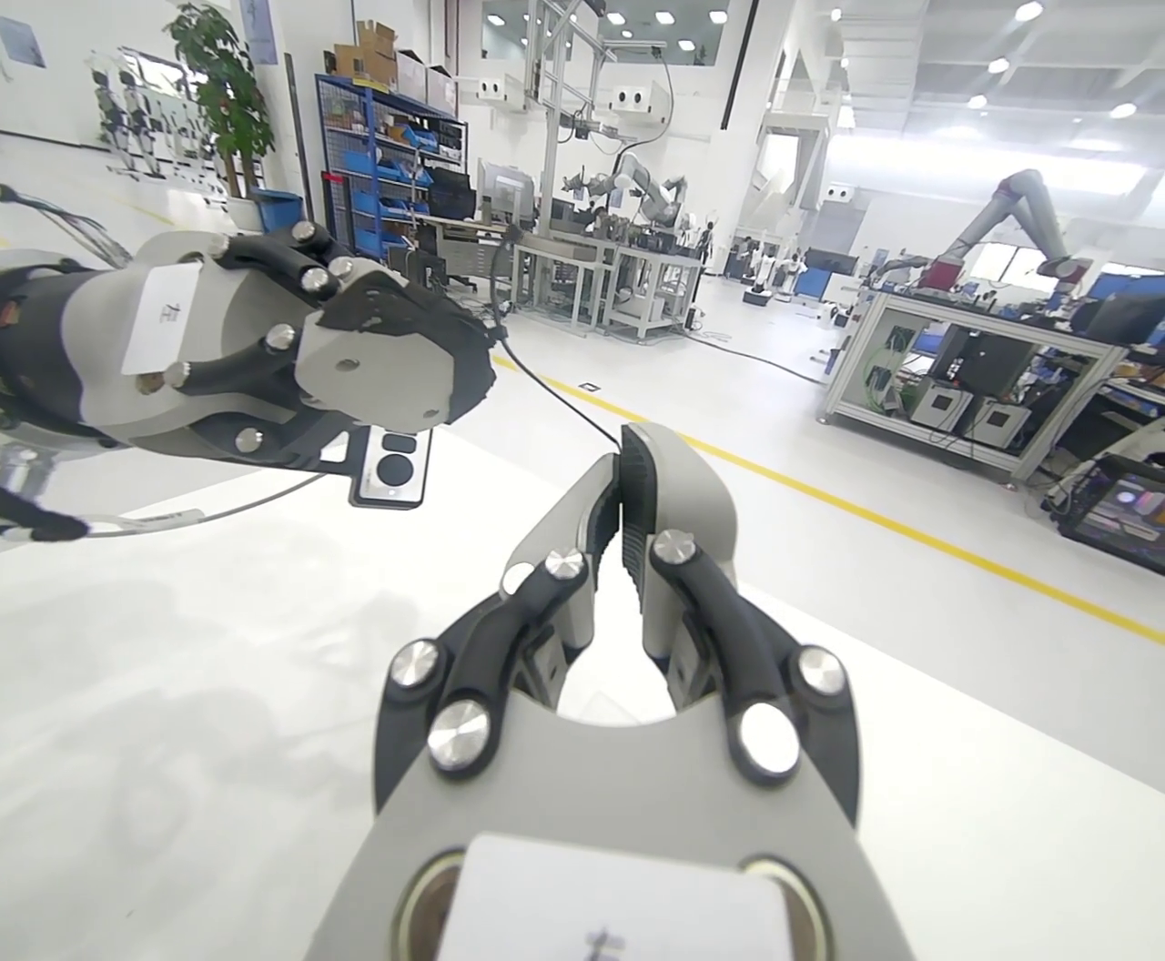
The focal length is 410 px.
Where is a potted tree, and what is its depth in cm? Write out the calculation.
Pixel: (207, 45)
Edges: (201, 106), (257, 85)
Apparent size = √((257 - 201)² + (106 - 85)²) = 60 px
Physical size ≈ 52.8 cm
Distance from the camera = focal length × physical size / apparent size = 410 × 52.8 / 60 = 360.8 cm
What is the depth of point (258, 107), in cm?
383.9
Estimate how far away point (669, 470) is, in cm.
10.3
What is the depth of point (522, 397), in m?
2.365
